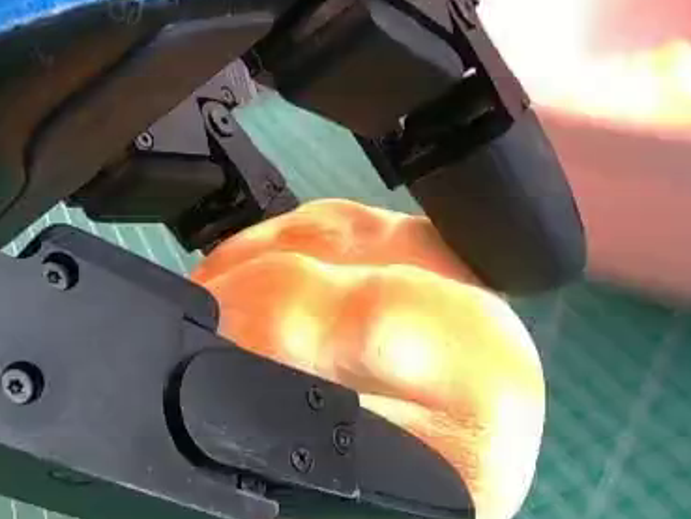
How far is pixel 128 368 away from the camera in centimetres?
7.5

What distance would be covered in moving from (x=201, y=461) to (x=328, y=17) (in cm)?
6.4

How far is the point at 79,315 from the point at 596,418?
0.191m

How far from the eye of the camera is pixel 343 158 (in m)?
0.362

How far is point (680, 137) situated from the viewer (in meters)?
0.175

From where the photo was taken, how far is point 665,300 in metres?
0.235

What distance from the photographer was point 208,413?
0.079m

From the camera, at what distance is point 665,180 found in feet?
0.610

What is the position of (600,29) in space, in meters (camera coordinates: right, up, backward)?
(0.104, 0.095, -0.319)

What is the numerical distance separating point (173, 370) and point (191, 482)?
0.012 meters

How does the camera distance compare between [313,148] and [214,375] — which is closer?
[214,375]

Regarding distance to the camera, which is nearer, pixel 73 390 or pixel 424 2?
pixel 73 390

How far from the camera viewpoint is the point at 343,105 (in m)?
0.123

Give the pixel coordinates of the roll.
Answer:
(401, 351)

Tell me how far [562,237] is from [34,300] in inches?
3.78

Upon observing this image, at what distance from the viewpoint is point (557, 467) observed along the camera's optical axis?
21.8cm

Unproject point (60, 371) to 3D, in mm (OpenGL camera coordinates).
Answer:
(-28, -11, -69)

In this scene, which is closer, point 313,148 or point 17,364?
point 17,364
